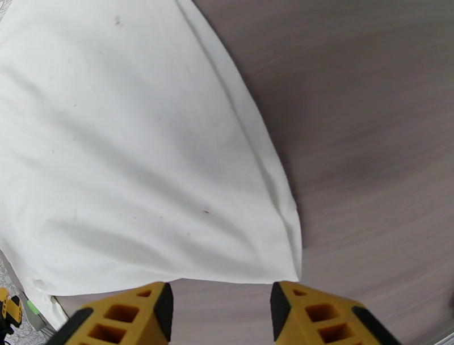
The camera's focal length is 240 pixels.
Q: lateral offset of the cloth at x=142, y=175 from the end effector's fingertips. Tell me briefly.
Looks like 62 millimeters left.

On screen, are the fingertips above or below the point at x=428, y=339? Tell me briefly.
In the shot, the fingertips are above the point at x=428, y=339.

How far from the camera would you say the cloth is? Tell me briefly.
Approximately 163 millimeters.

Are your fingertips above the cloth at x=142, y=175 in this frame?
No.

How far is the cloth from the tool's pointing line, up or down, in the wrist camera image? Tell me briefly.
About 9 millimeters up.

